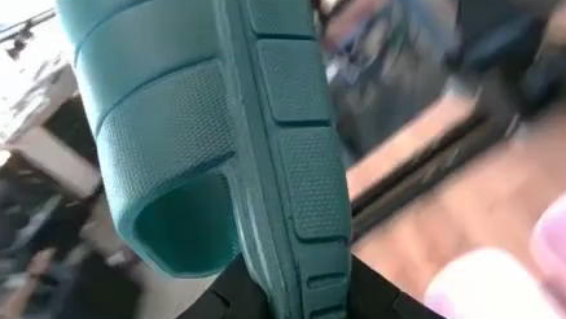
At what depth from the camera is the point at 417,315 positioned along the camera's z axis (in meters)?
0.07

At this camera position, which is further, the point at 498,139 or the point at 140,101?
the point at 498,139

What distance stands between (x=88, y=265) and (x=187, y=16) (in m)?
3.90

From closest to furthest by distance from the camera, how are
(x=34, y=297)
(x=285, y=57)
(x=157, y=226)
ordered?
1. (x=285, y=57)
2. (x=157, y=226)
3. (x=34, y=297)

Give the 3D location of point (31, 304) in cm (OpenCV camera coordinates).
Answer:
(-208.7, 119.6, 328.6)

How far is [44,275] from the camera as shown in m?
3.48

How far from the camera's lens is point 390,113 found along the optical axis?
2.18 metres

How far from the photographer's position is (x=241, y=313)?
0.208 feet

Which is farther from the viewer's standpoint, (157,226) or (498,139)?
(498,139)

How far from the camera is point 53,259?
360.5cm

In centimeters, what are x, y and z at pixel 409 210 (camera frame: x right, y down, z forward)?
(19.4, 7.9, 65.0)

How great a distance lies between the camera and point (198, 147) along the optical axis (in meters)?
0.08

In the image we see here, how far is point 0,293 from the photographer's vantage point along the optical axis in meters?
3.29

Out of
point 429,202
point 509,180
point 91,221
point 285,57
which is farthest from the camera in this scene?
point 91,221

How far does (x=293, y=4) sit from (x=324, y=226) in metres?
0.04

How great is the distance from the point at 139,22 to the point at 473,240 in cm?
53.7

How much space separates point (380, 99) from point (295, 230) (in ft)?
7.67

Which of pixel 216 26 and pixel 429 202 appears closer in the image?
pixel 216 26

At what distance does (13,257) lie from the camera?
347.5cm

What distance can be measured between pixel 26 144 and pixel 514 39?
14.203 feet

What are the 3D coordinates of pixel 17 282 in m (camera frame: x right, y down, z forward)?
(-2.278, 1.046, 3.398)

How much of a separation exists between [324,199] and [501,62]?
0.60m

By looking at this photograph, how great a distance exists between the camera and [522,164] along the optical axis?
558 millimetres
